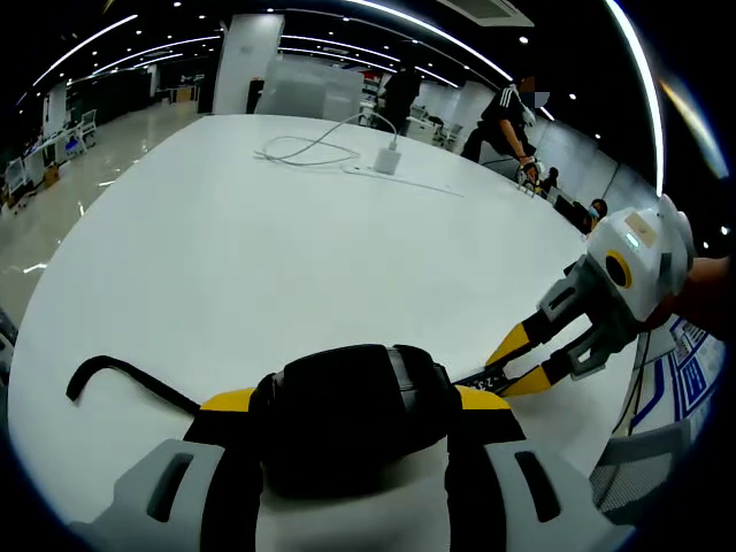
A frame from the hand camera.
Operator: Say how far the surface at (156, 276) is from the tape measure at (351, 413). No need to be exact.
Robot: 21 cm
Operator: Any idea how far the surface at (327, 271) is from the surface at (515, 178)? No need to be exact.
Robot: 156 cm
Operator: How much distance separates the camera from the surface at (156, 276)? No need to be exact.
Robot: 16 cm
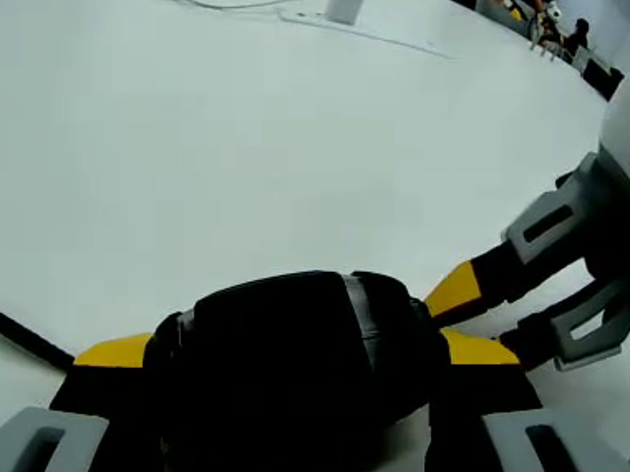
Operator: Say how far the surface at (491, 231) is from the surface at (38, 340). No need to be exact.
Robot: 29 cm
Operator: Any idea how far the surface at (566, 404) is from the surface at (80, 98)? No need to be exact.
Robot: 41 cm
Operator: How much distance separates the camera from the surface at (80, 98)? No need to be exact.
Robot: 20 cm
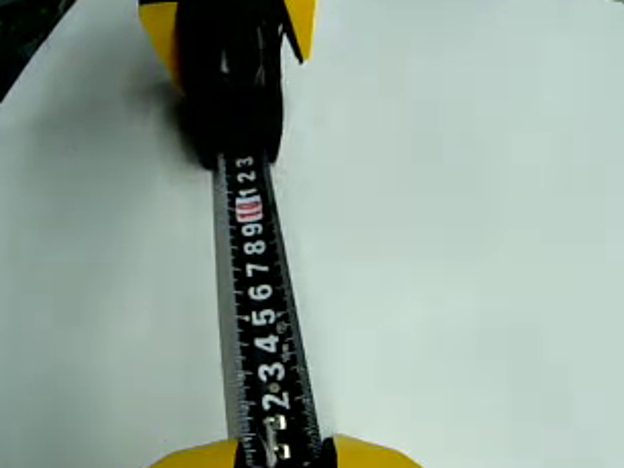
Operator: Say how far the blade at (257, 322) is from the surface at (466, 104). No need to be exact.
Robot: 19 cm
Operator: Any idea how far the surface at (389, 3) is from the surface at (498, 57)? No need to be exact.
Robot: 12 cm
Operator: How much distance separates the camera from the surface at (476, 200)? No need to be exact.
Robot: 20 cm
